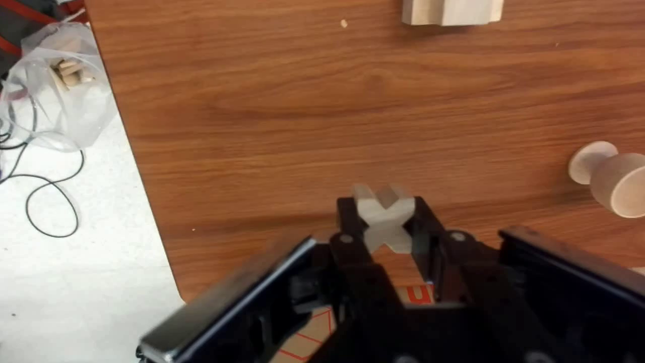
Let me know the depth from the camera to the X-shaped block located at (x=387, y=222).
It's about 15.5 cm away.
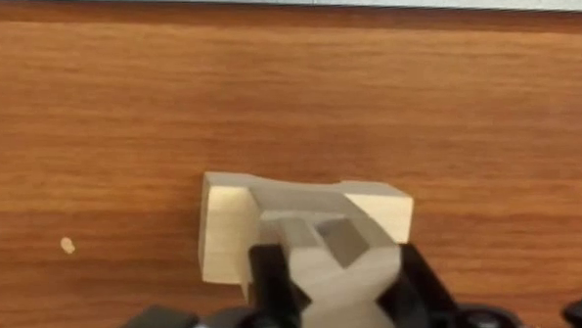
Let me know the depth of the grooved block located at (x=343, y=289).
It's about 15.7 cm away.
